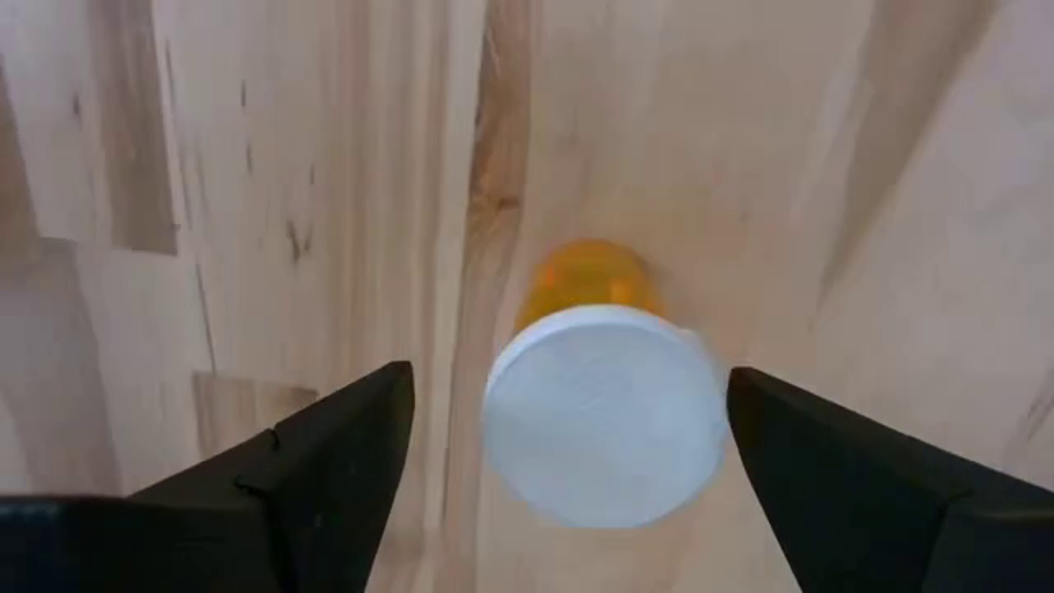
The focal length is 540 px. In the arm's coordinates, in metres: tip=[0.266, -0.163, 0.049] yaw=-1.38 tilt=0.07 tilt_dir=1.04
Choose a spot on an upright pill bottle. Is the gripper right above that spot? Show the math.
Upright pill bottle: at (606, 404)
Going straight down, the gripper lands at: (579, 394)
Offset right in the picture ≈ 0.005 m
Offset up in the picture ≈ 0.003 m
Picture right, in the arm's axes = (cos(yaw), sin(yaw)) = (cos(-1.38), sin(-1.38)) = (0.190, -0.982)
Picture up, in the arm's axes = (-sin(yaw), cos(yaw)) = (0.982, 0.190)
Move = offset right * picture right + offset up * picture up = 0.005 * (0.190, -0.982) + 0.003 * (0.982, 0.190) = (0.004, -0.004) m
Target = tip + move = (0.266, -0.163) + (0.004, -0.004) = (0.270, -0.167) m
Length of the move = sqrt(0.004^2 + (-0.004)^2) = 0.006 m
Lined up (within 0.02 m)? 0.006 < 0.02, so yes
